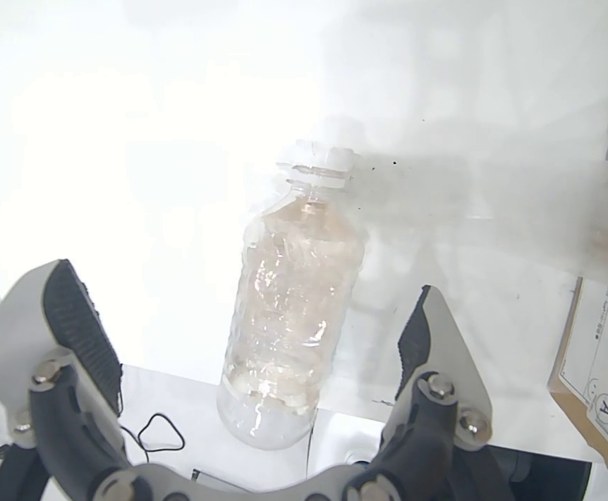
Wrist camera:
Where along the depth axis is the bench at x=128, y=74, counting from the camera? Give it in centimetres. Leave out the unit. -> 20.7
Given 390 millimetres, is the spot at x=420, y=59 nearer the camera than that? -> yes
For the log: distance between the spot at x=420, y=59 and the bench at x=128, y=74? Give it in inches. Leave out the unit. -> 6.9
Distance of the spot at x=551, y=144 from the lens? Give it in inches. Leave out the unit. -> 7.8
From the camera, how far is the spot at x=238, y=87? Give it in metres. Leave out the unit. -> 0.204
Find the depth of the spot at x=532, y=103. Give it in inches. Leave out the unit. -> 7.6
